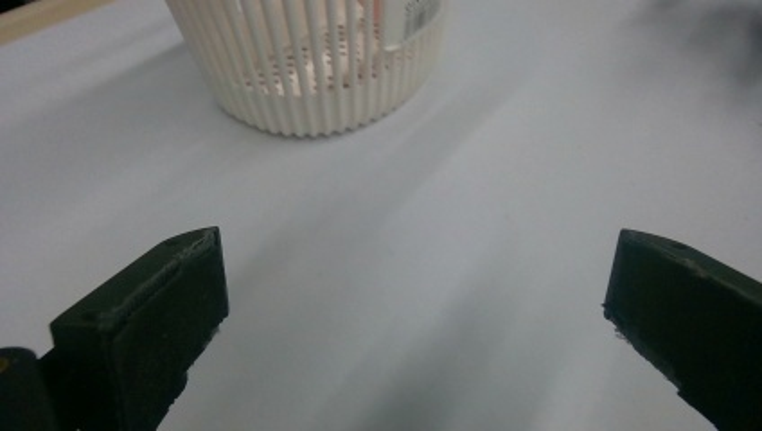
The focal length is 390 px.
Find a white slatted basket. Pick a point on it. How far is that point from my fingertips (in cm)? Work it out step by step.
Where the fingertips would meet: pixel (414, 241), depth ≈ 11.4 cm
White slatted basket: pixel (306, 74), depth ≈ 17.5 cm
Ahead = object depth − fingertip depth = 17.5 − 11.4 = 6.1 cm
Right of the fingertips ≈ -4.3 cm
Down from the fingertips ≈ -7.1 cm
Total distance = √(ahead² + right² + down²) = √(6.1² + (-4.3)² + (-7.1)²) = 10.3 cm
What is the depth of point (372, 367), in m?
0.15
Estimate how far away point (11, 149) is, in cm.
20.8
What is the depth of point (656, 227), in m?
0.18
